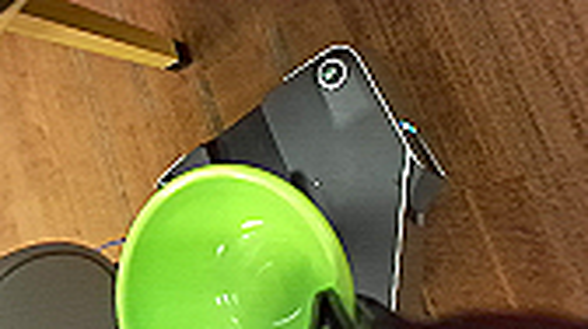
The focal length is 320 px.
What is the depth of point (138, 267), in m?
0.155
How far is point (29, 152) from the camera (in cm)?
171.2
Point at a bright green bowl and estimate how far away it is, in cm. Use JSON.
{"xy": [232, 253], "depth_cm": 17.9}
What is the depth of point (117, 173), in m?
1.385
